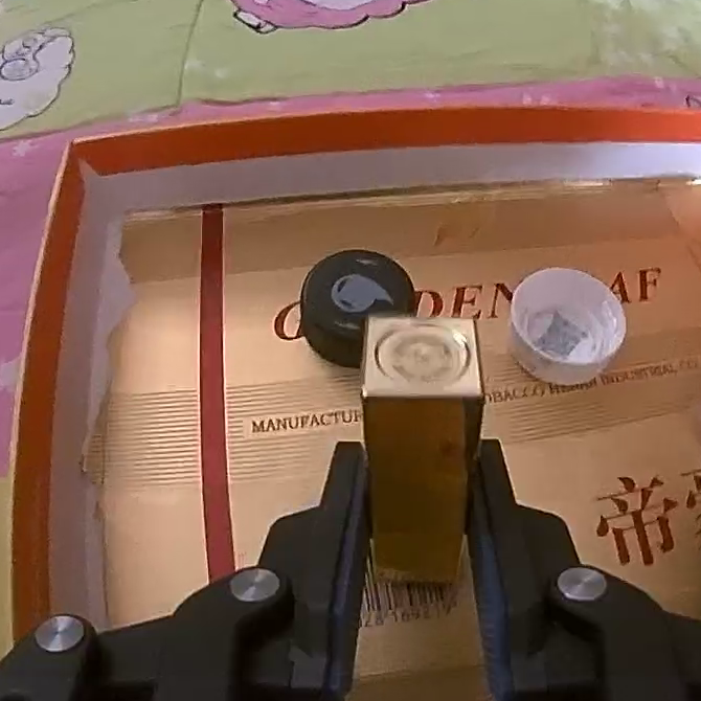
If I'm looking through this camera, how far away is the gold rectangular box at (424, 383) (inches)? Approximately 3.7 inches.
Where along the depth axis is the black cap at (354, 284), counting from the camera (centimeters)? Approximately 16.1 centimeters.
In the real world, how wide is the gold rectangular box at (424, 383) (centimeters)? Just about 1.7 centimeters.
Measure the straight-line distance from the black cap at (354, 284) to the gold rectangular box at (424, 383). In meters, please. Roughly 0.070 meters in a straight line.
